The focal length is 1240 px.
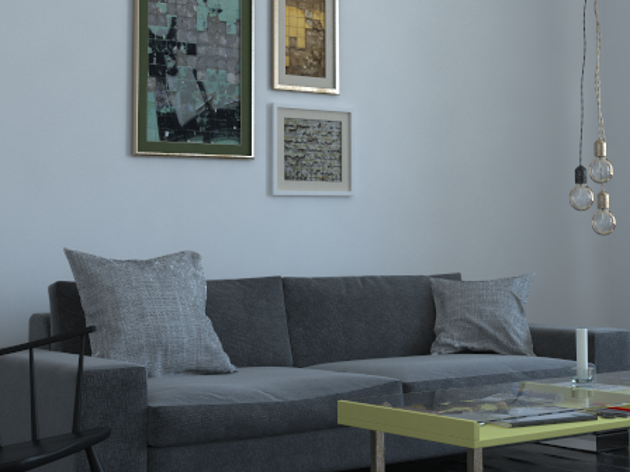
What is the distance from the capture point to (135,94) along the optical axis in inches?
201

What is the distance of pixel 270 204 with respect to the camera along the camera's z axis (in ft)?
18.0

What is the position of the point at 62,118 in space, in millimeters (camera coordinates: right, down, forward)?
(-984, -466, 4972)

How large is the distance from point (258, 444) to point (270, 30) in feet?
6.90

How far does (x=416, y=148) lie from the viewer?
5914 millimetres

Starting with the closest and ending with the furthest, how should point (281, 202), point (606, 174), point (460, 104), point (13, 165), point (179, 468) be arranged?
point (606, 174) < point (179, 468) < point (13, 165) < point (281, 202) < point (460, 104)

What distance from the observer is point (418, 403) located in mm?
8713

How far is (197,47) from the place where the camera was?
5287mm

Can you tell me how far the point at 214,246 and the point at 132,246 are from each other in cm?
37

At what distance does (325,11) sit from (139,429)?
2444 millimetres

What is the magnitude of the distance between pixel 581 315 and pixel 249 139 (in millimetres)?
2171

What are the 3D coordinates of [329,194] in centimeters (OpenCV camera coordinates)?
(7, -19, 561)

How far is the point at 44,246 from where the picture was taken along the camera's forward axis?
493 centimetres

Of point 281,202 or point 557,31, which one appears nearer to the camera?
point 281,202

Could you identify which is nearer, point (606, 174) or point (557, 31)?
point (606, 174)

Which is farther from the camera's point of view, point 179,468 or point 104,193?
point 104,193

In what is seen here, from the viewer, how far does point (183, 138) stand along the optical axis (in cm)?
525

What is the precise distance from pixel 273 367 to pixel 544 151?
231 cm

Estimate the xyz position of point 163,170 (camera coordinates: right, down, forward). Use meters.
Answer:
(-0.62, -0.27, 5.20)

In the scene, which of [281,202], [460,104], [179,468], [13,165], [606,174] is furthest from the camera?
[460,104]

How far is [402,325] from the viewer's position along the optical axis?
17.4 feet

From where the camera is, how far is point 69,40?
16.4 ft

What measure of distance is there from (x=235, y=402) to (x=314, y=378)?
0.40m
